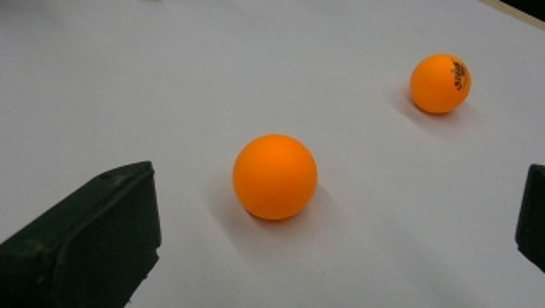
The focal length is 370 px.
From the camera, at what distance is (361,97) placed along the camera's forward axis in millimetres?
258

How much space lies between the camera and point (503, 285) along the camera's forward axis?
16.6 centimetres

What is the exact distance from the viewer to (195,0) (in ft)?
1.101

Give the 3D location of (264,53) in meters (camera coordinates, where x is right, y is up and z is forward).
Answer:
(-0.005, 0.077, 0.286)

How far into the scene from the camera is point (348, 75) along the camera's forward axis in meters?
0.275

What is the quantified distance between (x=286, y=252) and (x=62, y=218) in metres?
0.119

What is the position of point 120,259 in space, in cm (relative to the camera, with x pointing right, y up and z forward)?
(-2.9, -2.0, 7.3)

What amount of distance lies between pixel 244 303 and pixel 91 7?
273 millimetres

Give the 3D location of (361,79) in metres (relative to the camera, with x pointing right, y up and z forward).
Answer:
(0.068, 0.056, 0.274)

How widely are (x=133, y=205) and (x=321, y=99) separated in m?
0.191

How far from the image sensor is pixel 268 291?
15.8 cm

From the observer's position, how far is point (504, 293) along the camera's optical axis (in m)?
0.164

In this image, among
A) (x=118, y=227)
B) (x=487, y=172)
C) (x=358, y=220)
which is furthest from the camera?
(x=487, y=172)

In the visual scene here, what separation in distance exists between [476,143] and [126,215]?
0.749 ft

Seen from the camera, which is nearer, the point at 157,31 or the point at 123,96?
the point at 123,96

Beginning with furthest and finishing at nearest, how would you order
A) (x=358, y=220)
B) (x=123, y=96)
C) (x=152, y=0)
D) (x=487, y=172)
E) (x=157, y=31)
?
(x=152, y=0) → (x=157, y=31) → (x=123, y=96) → (x=487, y=172) → (x=358, y=220)

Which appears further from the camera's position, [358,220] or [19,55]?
[19,55]

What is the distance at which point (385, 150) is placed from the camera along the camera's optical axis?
0.731ft

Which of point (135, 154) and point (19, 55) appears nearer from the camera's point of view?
point (135, 154)

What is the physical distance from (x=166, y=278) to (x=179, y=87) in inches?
5.18

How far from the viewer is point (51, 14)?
0.297 m

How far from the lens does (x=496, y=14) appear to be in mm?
385

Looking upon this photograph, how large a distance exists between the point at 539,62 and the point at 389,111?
7.43 inches
